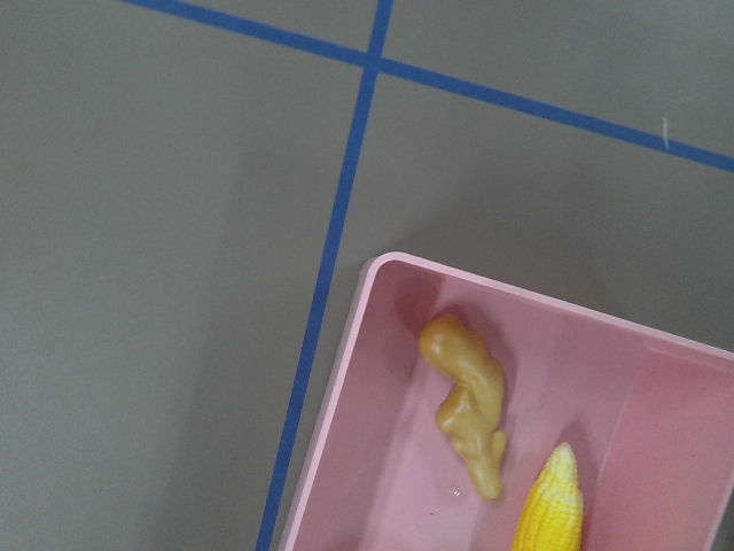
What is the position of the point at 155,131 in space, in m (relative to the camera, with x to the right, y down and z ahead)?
(-0.138, -0.096, 0.347)

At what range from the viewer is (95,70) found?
0.34 m

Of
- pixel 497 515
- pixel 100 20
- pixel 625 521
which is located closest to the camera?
pixel 100 20

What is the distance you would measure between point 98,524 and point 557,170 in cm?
40.8

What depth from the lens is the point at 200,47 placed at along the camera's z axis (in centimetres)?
34.4

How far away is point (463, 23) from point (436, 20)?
1.9 cm

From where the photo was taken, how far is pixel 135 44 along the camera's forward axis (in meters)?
0.34

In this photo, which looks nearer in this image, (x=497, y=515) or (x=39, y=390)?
(x=39, y=390)

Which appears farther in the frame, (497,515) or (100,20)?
(497,515)

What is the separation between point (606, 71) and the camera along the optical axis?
375mm

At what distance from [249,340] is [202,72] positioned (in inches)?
7.06

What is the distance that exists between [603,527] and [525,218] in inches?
9.17

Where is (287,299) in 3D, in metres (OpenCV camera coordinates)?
(-0.056, 0.014, 0.369)

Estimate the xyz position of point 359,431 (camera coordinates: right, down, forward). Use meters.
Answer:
(-0.006, 0.109, 0.383)

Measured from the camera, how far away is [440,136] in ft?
1.21

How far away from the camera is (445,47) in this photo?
0.36m

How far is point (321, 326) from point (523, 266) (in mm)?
151

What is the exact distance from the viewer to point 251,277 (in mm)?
365

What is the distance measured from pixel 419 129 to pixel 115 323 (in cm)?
24.4

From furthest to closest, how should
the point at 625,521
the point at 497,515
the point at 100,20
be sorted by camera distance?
the point at 497,515, the point at 625,521, the point at 100,20

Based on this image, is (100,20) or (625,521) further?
(625,521)

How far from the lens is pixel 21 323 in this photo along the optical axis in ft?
1.15

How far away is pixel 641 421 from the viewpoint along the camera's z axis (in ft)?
1.27
